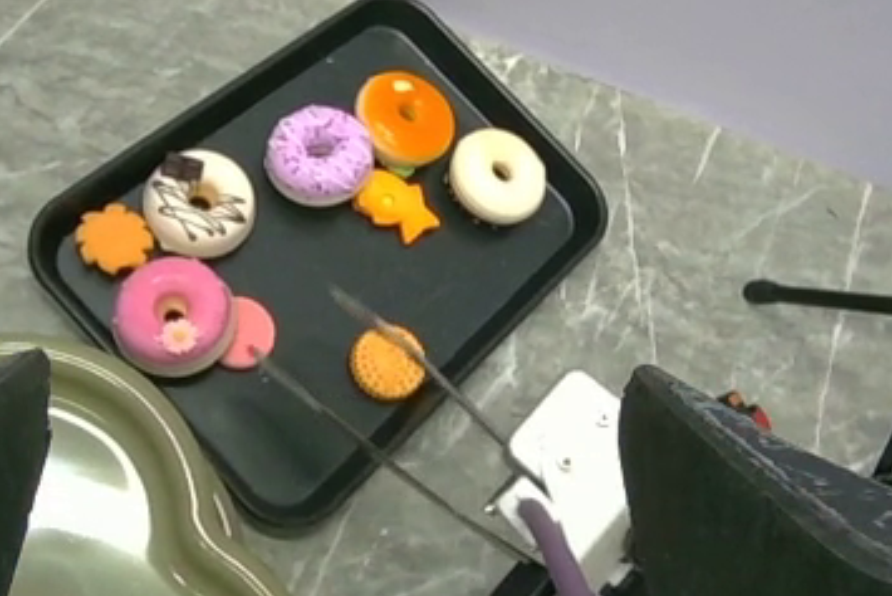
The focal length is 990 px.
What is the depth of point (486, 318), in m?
0.657
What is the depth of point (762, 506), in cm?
9.4
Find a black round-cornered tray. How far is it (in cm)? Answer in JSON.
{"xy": [531, 255], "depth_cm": 68.8}
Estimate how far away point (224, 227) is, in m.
0.595
